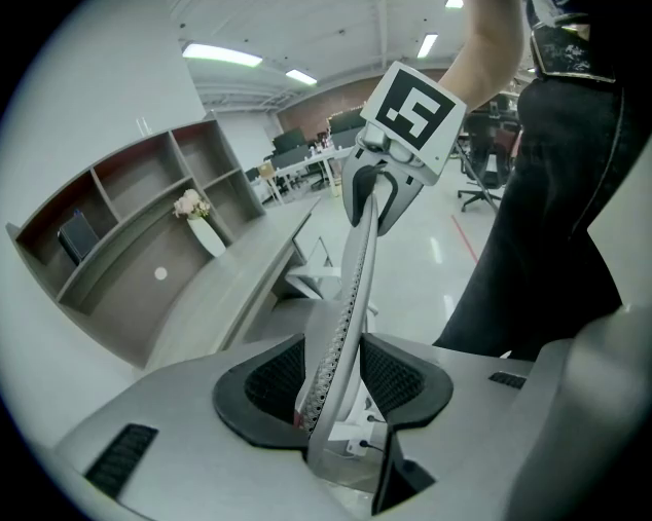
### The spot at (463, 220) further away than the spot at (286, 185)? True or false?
false

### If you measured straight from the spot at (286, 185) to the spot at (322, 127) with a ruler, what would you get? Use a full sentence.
Going straight from the spot at (286, 185) to the spot at (322, 127) covers 247 cm.

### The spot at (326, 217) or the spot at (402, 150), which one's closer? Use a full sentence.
Between the spot at (326, 217) and the spot at (402, 150), the nearer to the camera turns out to be the spot at (402, 150).

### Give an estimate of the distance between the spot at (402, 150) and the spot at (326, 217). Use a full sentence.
The distance separating the spot at (402, 150) and the spot at (326, 217) is roughly 214 cm.

